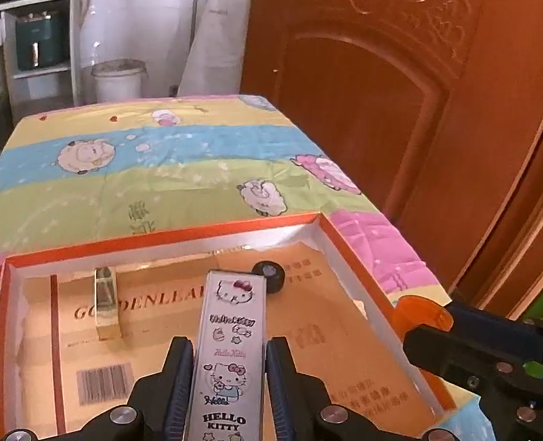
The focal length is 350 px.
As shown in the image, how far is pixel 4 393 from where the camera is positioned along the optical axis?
0.157 m

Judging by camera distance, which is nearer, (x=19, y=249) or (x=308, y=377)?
(x=308, y=377)

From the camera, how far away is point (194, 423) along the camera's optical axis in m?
0.095

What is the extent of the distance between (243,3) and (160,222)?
1.330m

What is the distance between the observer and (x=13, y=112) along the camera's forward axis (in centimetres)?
132.7

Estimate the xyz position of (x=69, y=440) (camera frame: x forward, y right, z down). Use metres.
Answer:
(0.062, -0.047, 0.052)

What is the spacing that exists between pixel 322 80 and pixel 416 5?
31.8cm

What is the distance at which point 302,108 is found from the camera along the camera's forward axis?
901 mm

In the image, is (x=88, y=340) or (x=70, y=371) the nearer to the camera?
(x=70, y=371)

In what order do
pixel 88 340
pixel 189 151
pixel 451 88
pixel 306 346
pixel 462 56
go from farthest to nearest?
1. pixel 451 88
2. pixel 462 56
3. pixel 189 151
4. pixel 306 346
5. pixel 88 340

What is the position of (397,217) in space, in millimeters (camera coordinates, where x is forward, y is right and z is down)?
(751, 280, -10)

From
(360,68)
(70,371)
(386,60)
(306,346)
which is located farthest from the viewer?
(360,68)

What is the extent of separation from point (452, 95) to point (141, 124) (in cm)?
54.9

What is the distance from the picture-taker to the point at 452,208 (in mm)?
631

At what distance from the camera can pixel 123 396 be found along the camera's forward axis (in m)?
0.196

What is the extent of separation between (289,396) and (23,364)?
220 millimetres

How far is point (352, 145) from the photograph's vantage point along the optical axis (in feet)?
2.634

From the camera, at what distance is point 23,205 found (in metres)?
0.333

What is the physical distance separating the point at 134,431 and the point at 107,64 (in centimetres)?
199.4

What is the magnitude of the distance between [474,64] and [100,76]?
1605 millimetres

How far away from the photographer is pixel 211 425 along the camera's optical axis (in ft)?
0.315

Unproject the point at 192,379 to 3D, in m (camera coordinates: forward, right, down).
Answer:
(0.105, -0.025, 0.052)

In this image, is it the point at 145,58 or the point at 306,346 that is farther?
the point at 145,58
